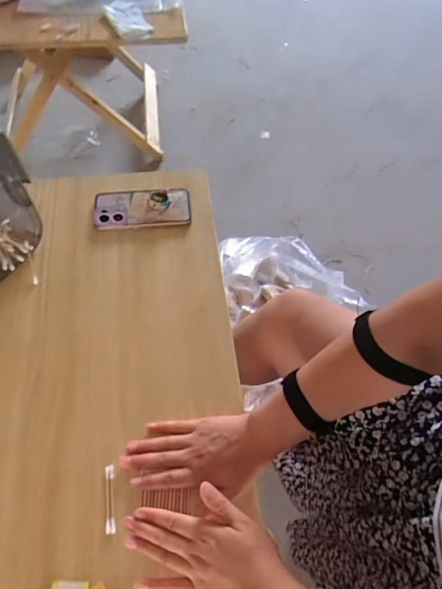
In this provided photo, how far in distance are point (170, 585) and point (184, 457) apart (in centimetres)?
12.8

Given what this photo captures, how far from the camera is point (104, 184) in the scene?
2.423ft

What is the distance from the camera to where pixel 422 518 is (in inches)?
17.79

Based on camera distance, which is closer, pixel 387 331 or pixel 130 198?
pixel 387 331

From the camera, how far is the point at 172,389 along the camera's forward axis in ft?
1.951

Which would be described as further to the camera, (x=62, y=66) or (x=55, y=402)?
(x=62, y=66)

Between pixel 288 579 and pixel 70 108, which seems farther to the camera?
pixel 70 108

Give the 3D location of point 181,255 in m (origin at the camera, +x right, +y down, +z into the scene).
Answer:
(-0.067, -0.066, 0.699)

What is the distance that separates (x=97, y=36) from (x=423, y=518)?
1139 mm

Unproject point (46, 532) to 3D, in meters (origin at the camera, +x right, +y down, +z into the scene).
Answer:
(-0.210, 0.286, 0.493)

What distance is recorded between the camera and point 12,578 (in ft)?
1.500

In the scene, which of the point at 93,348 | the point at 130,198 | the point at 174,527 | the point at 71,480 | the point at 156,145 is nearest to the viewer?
the point at 174,527

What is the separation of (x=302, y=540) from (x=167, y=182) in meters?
0.767

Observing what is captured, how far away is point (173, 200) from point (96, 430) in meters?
0.386

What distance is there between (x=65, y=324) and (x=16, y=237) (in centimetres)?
16.8

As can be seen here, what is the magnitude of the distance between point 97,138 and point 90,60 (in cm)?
29.2

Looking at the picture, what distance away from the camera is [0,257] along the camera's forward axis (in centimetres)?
63.1

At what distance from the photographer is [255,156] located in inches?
74.36

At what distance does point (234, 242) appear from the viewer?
1303 millimetres

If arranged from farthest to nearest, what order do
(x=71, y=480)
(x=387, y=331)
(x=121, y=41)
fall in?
(x=121, y=41), (x=71, y=480), (x=387, y=331)

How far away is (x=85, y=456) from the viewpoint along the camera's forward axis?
546 millimetres

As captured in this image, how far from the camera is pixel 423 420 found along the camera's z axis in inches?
19.52

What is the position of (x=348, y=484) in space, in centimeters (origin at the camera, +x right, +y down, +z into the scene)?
(19.1, 28.5, 61.5)
